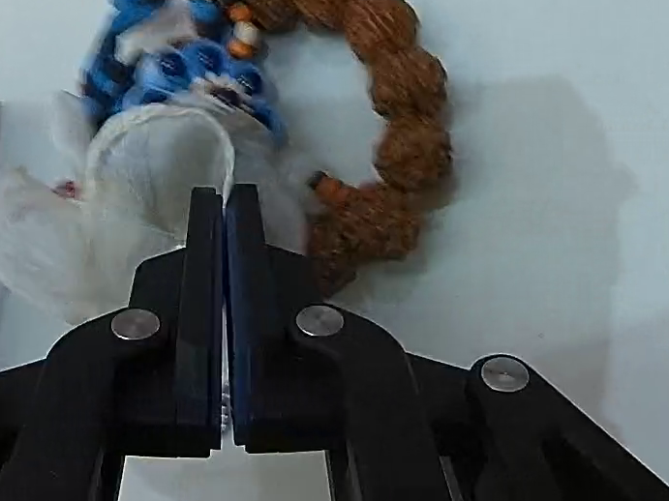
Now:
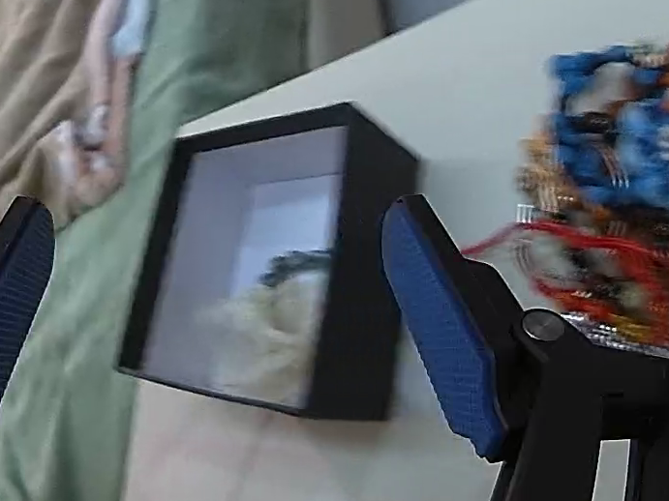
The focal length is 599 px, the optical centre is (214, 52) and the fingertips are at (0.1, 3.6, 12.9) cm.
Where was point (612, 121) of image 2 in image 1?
[137, 69]
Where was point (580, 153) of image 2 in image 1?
[108, 107]
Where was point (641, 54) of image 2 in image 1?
out of view
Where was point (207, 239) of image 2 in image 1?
out of view
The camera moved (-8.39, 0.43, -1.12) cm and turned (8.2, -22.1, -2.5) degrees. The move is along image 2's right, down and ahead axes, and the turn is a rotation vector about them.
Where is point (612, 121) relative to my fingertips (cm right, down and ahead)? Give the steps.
Match in image 1: (137, 69)
Lens distortion: too large to triangulate
Estimated depth ≈ 15.5 cm
Right of the camera ≈ 12.4 cm
Down from the camera ≈ 2.1 cm
Offset = (right, down, depth) − fingertips = (12.4, 2.1, 15.5) − (0.1, 3.6, 12.9) = (12.3, -1.5, 2.6) cm
Would closing now pinch that exact spot? no
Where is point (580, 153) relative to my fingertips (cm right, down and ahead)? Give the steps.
Match in image 1: (108, 107)
Lens distortion: too large to triangulate
Estimated depth ≈ 15.6 cm
Right of the camera ≈ 11.2 cm
Down from the camera ≈ 3.1 cm
Offset = (right, down, depth) − fingertips = (11.2, 3.1, 15.6) − (0.1, 3.6, 12.9) = (11.1, -0.5, 2.7) cm
Would closing now pinch that exact spot? no
